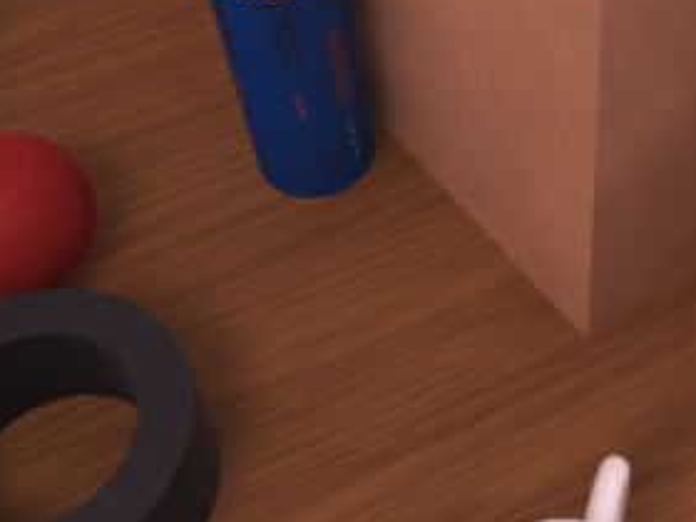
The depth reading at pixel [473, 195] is 54.3 centimetres.
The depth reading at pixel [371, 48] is 55.3 centimetres.
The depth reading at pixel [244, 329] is 54.5 centimetres.
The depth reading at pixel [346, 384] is 52.4 centimetres.
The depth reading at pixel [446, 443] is 50.3 centimetres.
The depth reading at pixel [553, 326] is 52.4 centimetres.
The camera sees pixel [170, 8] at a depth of 65.8 centimetres.
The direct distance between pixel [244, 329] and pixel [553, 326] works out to 12.7 centimetres.
